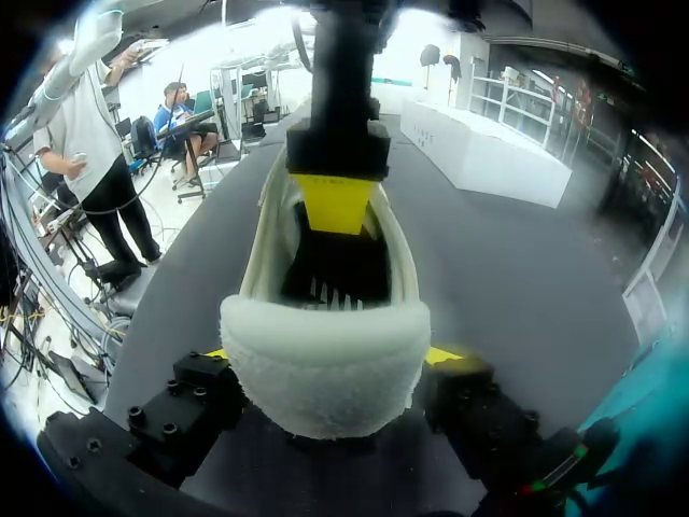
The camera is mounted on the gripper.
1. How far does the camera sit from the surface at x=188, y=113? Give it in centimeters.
Roughly 144.9 cm
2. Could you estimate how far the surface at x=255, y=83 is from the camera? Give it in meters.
Roughly 2.524 m
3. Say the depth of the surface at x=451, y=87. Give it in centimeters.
Roughly 302.7 cm
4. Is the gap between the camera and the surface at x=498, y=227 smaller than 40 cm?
Yep
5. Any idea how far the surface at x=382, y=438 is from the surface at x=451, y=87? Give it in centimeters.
Roughly 500.7 cm
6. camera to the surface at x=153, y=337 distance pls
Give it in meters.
Roughly 0.138 m
